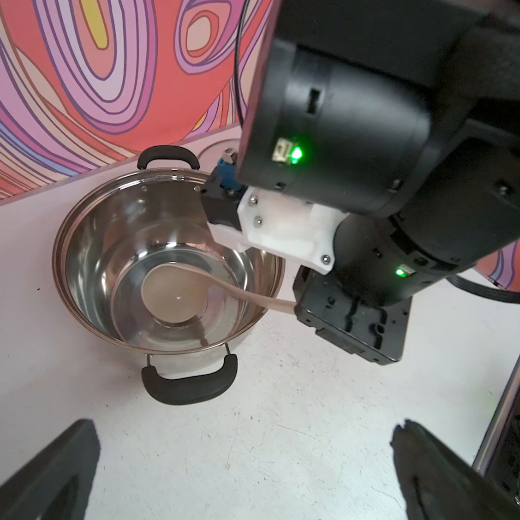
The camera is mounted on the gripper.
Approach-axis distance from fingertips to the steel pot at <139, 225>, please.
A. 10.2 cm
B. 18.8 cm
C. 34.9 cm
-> C
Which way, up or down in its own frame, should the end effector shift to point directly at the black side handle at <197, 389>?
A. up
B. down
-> B
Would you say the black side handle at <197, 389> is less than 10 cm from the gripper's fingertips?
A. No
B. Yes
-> A
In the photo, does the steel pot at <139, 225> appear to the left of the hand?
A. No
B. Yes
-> B
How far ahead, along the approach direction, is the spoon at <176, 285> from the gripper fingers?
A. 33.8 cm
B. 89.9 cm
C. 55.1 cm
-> A
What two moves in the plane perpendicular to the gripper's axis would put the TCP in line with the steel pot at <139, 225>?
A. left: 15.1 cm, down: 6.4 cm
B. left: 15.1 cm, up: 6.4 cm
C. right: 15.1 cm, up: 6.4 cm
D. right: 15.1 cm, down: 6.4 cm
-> A
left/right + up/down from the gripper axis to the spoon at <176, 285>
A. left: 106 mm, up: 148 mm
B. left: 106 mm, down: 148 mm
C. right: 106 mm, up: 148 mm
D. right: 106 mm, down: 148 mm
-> B
